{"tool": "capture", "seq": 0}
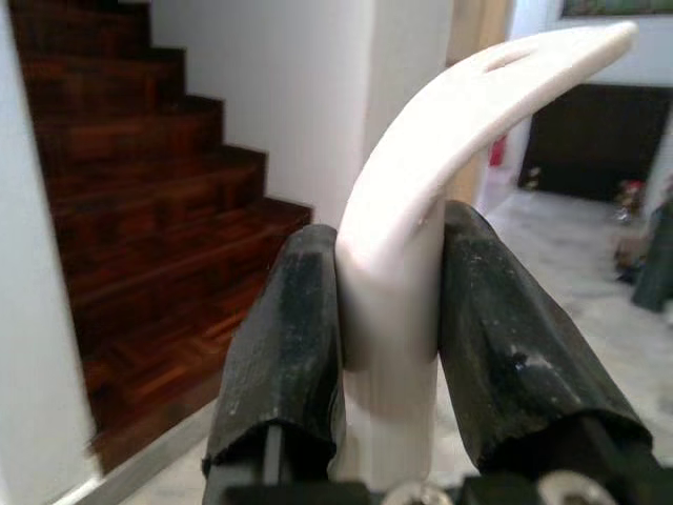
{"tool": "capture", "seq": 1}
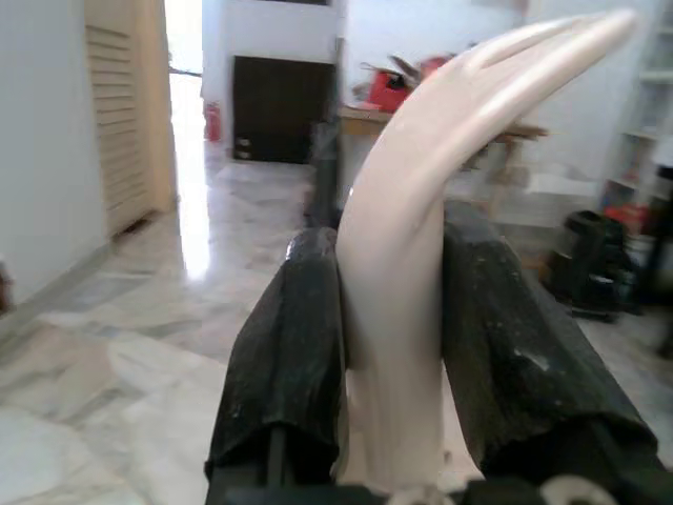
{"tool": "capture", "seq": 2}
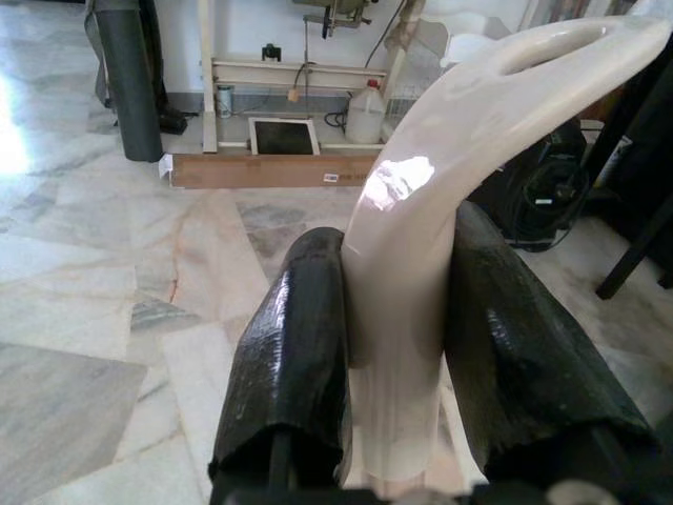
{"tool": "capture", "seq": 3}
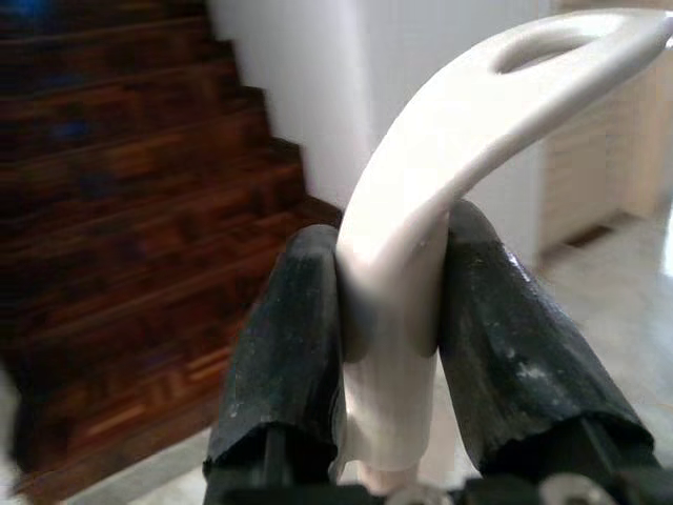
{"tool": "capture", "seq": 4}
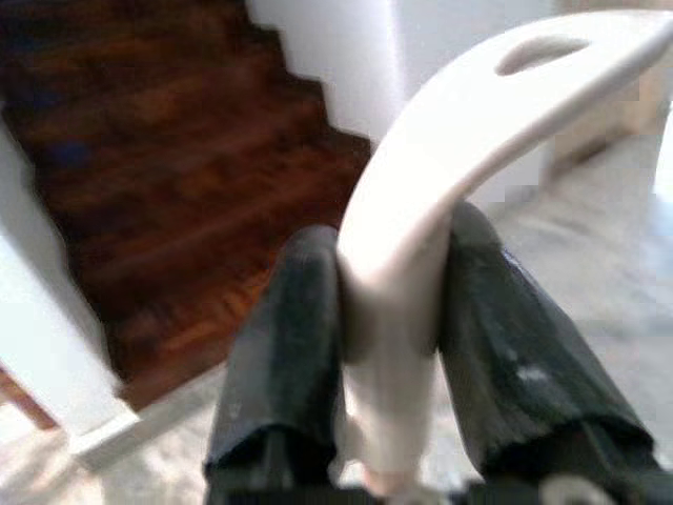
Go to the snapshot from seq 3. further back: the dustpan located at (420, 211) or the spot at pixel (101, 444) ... the spot at pixel (101, 444)
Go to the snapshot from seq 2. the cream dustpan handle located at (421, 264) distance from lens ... 2.7 inches
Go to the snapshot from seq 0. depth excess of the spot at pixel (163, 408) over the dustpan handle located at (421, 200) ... 31.9 inches
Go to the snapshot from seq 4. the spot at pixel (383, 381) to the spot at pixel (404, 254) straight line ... 1.3 inches
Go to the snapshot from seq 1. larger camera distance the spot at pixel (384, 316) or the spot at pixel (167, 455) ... the spot at pixel (167, 455)
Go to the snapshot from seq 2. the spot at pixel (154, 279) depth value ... 41.7 inches
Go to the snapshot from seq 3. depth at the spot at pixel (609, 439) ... 3.3 inches
